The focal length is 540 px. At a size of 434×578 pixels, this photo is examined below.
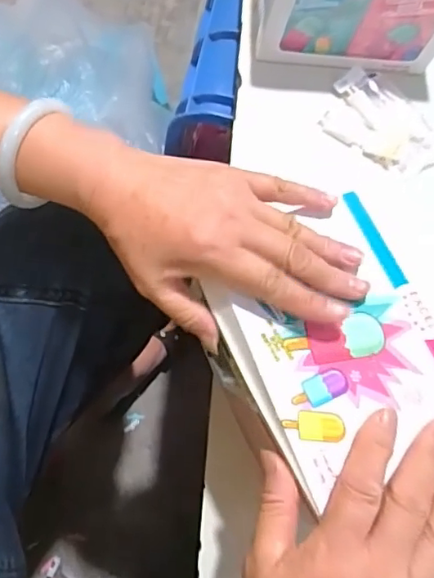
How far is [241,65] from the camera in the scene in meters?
0.54

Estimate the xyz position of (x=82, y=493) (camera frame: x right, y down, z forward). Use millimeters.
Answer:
(-200, 288, 783)

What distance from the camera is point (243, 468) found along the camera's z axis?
422 millimetres

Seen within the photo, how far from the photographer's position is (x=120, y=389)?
778 millimetres

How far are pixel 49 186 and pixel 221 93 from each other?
28.3 cm

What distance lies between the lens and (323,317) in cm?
31.9

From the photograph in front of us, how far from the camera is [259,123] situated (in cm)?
53.0

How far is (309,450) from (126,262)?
0.14 metres

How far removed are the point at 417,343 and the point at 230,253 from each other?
0.12m

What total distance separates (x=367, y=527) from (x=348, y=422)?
2.12 inches

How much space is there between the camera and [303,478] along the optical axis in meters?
0.31

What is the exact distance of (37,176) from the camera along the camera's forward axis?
31.4cm

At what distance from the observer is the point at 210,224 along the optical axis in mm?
305

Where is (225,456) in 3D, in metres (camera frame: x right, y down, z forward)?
(0.001, 0.122, 0.423)

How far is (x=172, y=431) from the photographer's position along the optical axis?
2.769 ft

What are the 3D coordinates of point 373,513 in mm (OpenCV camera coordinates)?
(71, 106, 291)
